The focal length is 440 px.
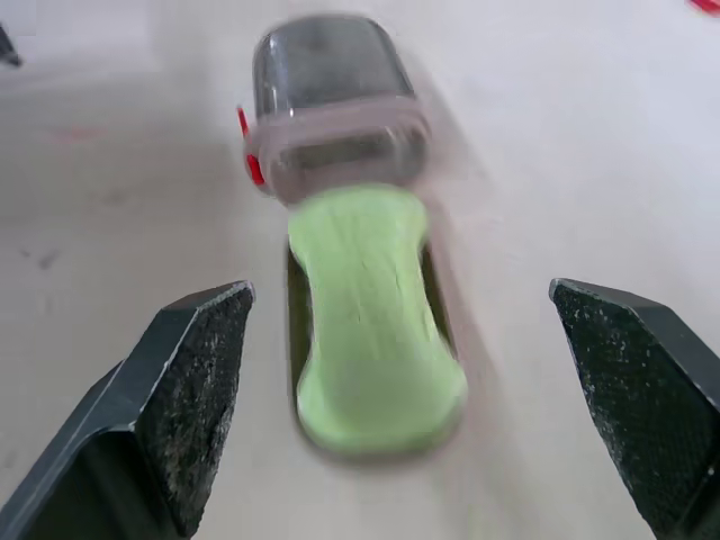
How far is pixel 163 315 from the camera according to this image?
0.07 meters

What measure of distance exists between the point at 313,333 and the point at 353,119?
0.254 ft

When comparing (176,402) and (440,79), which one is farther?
(440,79)

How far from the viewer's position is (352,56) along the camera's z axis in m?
0.18

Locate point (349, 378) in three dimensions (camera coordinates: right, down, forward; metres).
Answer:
(-0.004, 0.032, 0.130)

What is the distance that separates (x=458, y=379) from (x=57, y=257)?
0.16 metres

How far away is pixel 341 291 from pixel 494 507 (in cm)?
7.8

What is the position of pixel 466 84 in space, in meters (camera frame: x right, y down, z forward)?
(0.056, -0.098, 0.232)

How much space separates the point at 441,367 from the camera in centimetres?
13.3

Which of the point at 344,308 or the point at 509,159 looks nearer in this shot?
the point at 344,308

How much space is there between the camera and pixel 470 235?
180mm

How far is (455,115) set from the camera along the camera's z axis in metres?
0.22

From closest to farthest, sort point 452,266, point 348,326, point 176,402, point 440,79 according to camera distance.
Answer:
point 176,402
point 348,326
point 452,266
point 440,79

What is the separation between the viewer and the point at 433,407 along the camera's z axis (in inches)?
5.10

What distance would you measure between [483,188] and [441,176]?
1.9 cm

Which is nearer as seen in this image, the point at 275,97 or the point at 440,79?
the point at 275,97

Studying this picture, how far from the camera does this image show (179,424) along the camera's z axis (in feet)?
0.21

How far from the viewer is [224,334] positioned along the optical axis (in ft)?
0.28

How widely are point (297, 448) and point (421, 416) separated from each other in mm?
40

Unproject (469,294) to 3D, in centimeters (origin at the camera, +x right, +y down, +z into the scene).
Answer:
(4.1, 0.9, 16.6)

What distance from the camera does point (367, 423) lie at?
5.05 inches

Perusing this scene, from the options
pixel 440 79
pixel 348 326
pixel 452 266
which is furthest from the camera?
pixel 440 79

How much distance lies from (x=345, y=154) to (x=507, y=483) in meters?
0.12
